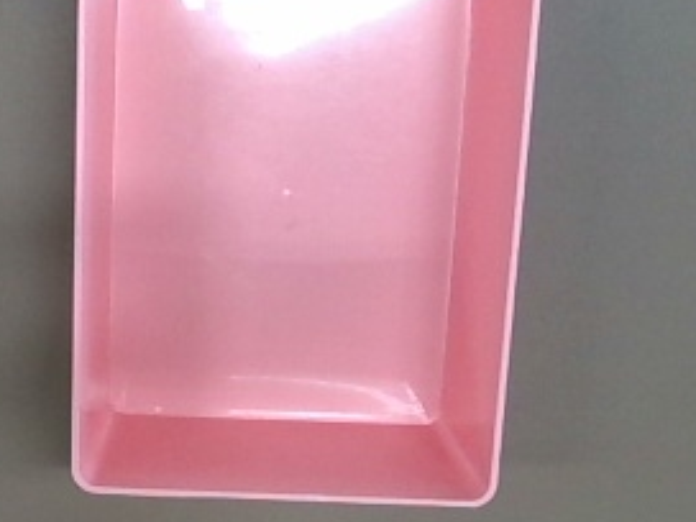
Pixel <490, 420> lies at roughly 59.0cm from the camera.
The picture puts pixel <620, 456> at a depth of 69.7cm.
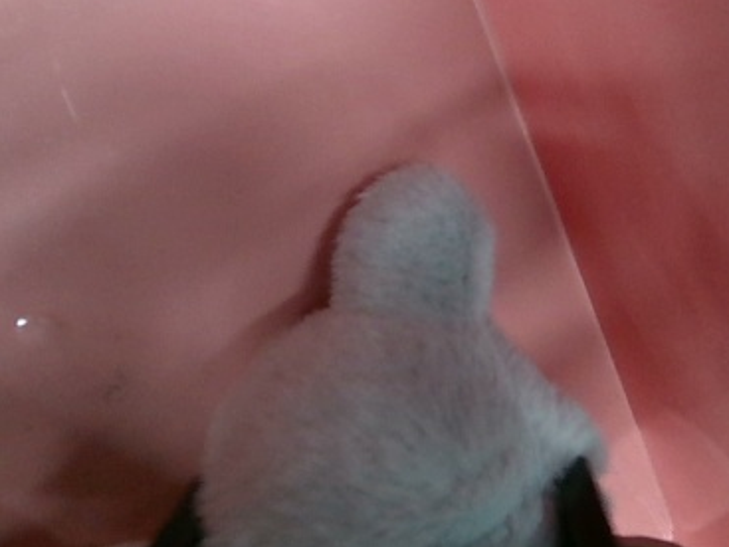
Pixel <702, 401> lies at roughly 16.7cm from the camera.
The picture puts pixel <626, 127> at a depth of 13.1cm.
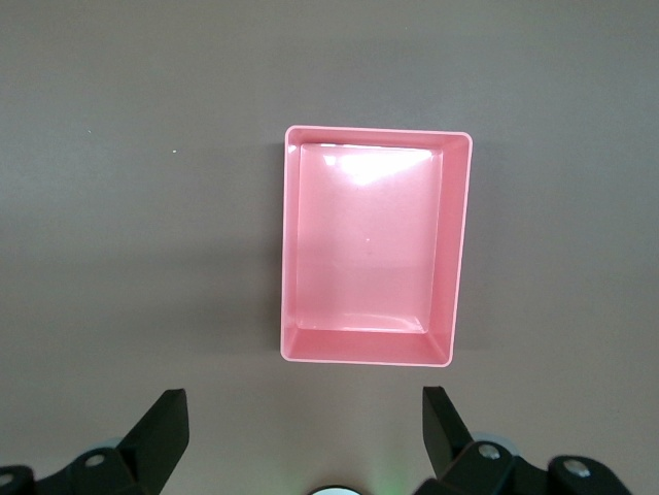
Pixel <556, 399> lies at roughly 67.0cm from the camera.
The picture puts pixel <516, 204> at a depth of 61.5cm.
